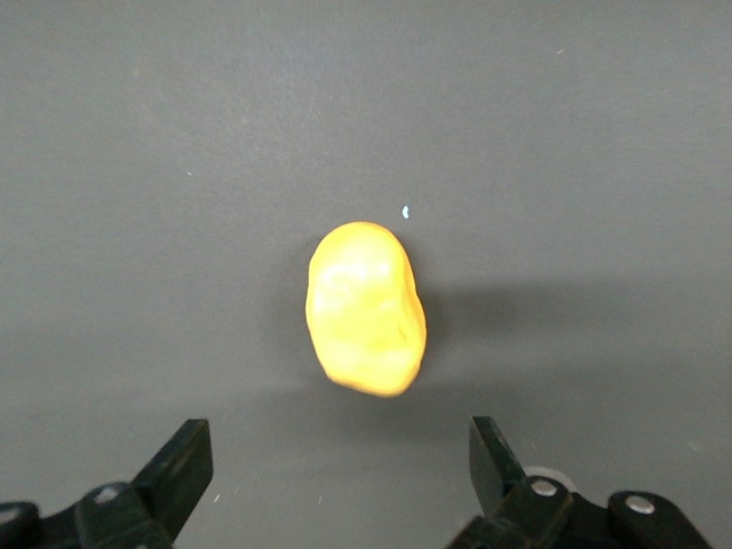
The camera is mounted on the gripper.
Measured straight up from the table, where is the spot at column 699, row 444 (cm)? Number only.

0.0

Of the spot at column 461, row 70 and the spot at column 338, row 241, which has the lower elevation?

spot at column 461, row 70

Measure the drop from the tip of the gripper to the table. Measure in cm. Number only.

11.0

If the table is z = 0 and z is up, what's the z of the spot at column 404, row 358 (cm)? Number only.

5.7

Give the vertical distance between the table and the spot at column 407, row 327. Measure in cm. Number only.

5.6

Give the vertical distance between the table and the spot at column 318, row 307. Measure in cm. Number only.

5.4

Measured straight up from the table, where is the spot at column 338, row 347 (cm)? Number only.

5.6

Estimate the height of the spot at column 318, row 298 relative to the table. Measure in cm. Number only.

5.4

